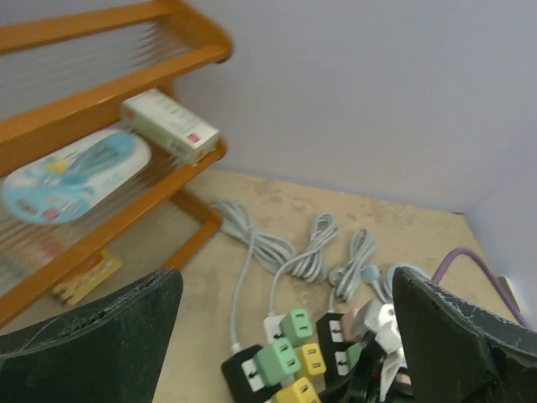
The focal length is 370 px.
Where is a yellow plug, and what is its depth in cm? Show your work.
Location: (318, 366)
Edges: (310, 343), (311, 378)
Apparent size = sqrt((311 - 310)^2 + (378 - 343)^2) = 35 px
Actual size ≈ 4.3 cm
Distance from the camera = focal length * actual size / apparent size = 370 * 4.3 / 35 = 45.5 cm
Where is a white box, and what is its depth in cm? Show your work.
Location: (151, 112)
Edges: (156, 143), (181, 106)
Apparent size = sqrt((181 - 156)^2 + (143 - 106)^2) = 45 px
Actual size ≈ 6.0 cm
Distance from the camera = focal length * actual size / apparent size = 370 * 6.0 / 45 = 49.3 cm
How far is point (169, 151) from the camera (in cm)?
47.9
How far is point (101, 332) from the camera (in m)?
0.089
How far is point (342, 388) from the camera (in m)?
0.395
